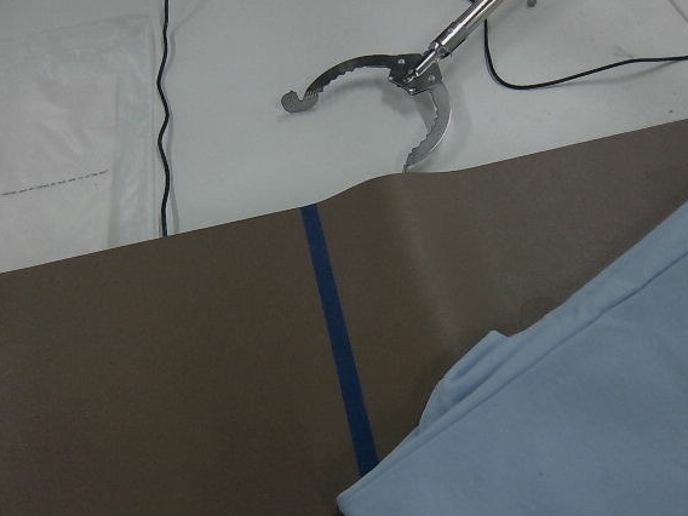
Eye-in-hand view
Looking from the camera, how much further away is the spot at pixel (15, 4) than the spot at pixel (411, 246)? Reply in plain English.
The additional distance from the camera to the spot at pixel (15, 4), beyond the spot at pixel (411, 246), is 0.342 m.

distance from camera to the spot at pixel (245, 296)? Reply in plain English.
The z-distance from the camera to the spot at pixel (245, 296) is 0.320 m.

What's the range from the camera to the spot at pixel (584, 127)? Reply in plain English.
Seen from the camera, the spot at pixel (584, 127) lies at a depth of 0.509 m.

